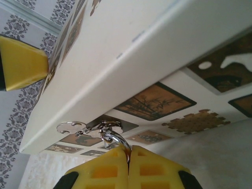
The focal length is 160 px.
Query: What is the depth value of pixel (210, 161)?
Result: Roughly 9.1 centimetres
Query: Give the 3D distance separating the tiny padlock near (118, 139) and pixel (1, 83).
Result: Roughly 15.6 centimetres
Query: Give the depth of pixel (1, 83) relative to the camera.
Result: Roughly 16.5 centimetres
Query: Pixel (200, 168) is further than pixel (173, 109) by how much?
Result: Roughly 2.3 centimetres
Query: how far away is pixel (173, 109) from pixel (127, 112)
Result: Roughly 2.1 centimetres
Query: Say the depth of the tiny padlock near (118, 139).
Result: Roughly 8.6 centimetres
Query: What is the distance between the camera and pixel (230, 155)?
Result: Roughly 8.4 centimetres
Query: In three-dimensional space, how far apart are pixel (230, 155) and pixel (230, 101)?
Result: Roughly 3.9 centimetres
